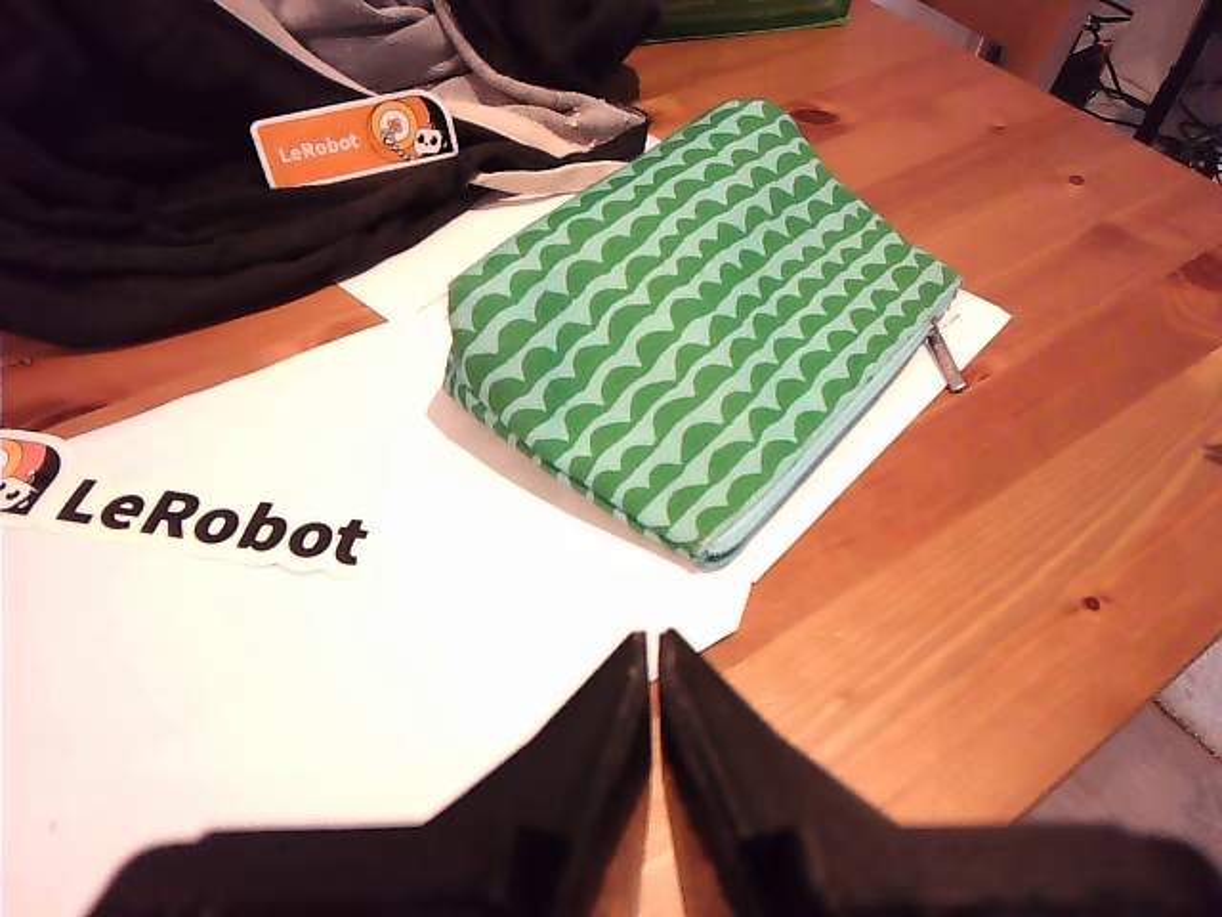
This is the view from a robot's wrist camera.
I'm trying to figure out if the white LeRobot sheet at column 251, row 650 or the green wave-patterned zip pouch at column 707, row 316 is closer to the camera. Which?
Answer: Out of the white LeRobot sheet at column 251, row 650 and the green wave-patterned zip pouch at column 707, row 316, closest to the camera is the white LeRobot sheet.
